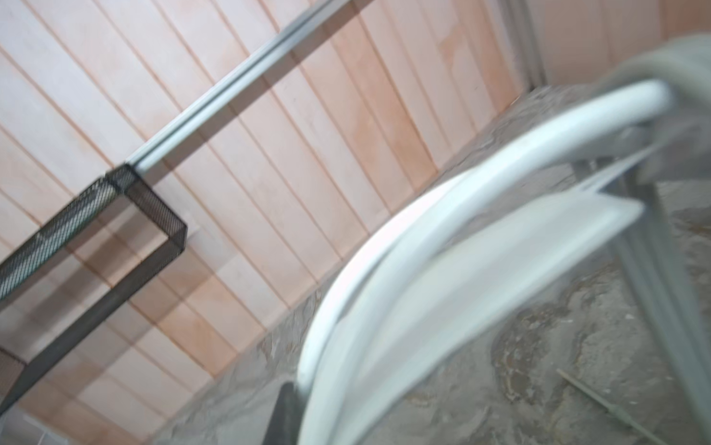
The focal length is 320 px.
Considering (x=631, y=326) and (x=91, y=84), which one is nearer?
(x=631, y=326)

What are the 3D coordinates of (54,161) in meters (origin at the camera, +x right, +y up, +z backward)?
(-0.465, 0.088, -0.431)

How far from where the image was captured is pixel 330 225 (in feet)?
2.190

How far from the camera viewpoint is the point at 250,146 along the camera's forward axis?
0.560m

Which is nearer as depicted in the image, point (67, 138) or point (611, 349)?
point (611, 349)

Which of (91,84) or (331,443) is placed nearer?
(331,443)

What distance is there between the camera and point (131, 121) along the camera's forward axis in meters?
0.467

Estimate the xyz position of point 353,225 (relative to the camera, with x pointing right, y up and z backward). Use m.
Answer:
(-0.010, -0.007, -0.690)

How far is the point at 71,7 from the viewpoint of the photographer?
0.399 metres

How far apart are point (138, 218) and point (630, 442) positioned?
25.47 inches

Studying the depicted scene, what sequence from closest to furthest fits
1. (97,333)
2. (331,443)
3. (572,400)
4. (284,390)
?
(331,443) → (284,390) → (572,400) → (97,333)

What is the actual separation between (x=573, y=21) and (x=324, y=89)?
47.4 cm

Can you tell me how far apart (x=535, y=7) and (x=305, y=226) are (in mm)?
603

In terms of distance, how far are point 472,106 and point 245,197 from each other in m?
0.519

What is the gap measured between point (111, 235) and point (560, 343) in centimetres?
64.0

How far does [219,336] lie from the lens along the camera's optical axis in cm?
61.9

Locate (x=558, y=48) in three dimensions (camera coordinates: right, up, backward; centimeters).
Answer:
(39.7, 32.6, -71.0)

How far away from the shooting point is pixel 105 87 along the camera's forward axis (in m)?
0.440

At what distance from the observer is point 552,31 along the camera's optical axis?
27.31 inches

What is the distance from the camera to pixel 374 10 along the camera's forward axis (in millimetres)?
597

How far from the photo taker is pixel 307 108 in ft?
1.933

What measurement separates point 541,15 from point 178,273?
83.7 cm

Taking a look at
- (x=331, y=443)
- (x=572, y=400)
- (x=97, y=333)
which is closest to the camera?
(x=331, y=443)
